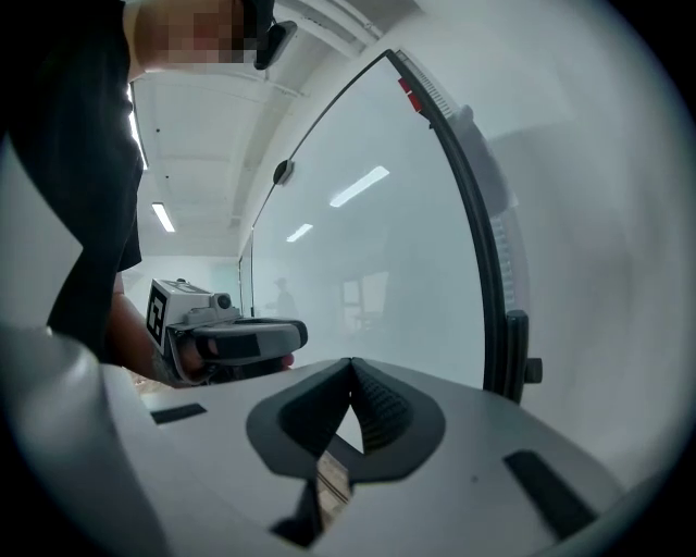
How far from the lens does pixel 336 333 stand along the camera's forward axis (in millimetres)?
335

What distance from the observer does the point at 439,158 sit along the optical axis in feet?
0.542

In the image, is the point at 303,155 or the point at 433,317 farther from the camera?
the point at 303,155

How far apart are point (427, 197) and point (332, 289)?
24.5cm

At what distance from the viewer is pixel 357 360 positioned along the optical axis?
102 mm

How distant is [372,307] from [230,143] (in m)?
3.488

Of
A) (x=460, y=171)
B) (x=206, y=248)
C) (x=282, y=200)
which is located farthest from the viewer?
(x=206, y=248)

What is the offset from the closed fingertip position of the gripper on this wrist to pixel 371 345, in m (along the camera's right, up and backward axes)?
(0.045, -0.061, -0.155)

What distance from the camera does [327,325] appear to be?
36.0 cm

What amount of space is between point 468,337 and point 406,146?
0.887 ft

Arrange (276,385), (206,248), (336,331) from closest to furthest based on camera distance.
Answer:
(276,385), (336,331), (206,248)

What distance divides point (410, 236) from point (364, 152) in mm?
193

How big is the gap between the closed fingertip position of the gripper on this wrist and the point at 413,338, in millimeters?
140

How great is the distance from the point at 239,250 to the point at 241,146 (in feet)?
11.106

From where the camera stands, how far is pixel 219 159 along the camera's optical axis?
85.28 inches

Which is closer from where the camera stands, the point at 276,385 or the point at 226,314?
the point at 276,385

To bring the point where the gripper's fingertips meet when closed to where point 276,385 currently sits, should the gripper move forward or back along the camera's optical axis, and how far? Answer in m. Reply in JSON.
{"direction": "back", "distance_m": 0.045}

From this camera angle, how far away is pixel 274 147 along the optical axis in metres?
1.840

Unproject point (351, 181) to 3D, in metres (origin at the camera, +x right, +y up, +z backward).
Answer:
(0.006, 0.186, -0.291)

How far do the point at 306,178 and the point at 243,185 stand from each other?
3909 millimetres

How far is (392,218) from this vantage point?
0.228 m

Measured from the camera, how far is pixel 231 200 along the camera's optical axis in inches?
135.23

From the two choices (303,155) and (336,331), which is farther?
(303,155)

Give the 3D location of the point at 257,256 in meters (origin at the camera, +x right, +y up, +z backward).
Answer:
(-0.576, 0.134, -0.955)

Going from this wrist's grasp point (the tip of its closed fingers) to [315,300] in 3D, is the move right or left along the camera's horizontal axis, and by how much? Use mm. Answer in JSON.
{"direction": "left", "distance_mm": 73}

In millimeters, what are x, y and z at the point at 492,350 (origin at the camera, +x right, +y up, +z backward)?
(144, -74, -125)

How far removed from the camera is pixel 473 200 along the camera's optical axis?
0.139 metres
